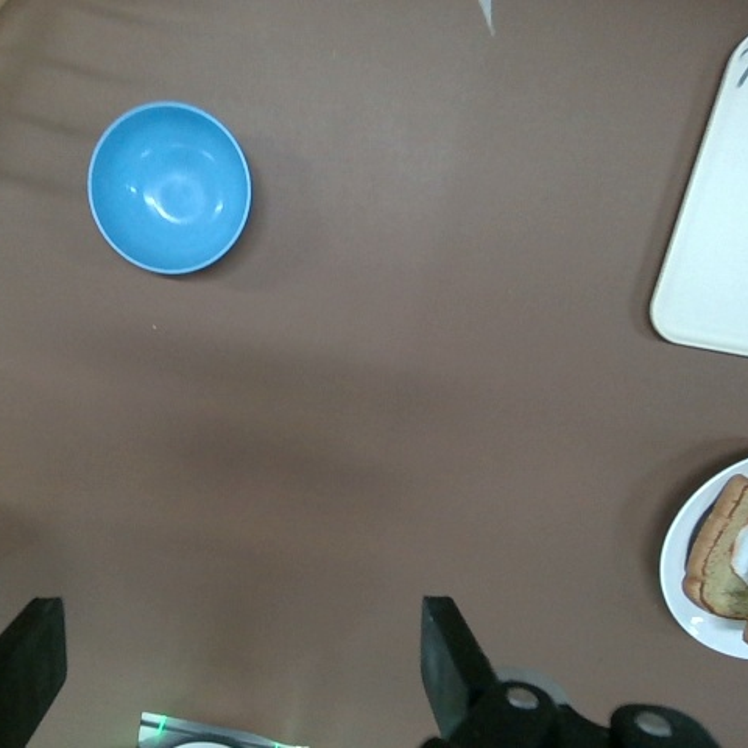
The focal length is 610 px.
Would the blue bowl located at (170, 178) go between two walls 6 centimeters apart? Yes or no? no
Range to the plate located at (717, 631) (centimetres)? about 58 centimeters
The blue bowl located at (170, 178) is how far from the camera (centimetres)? about 52 centimeters
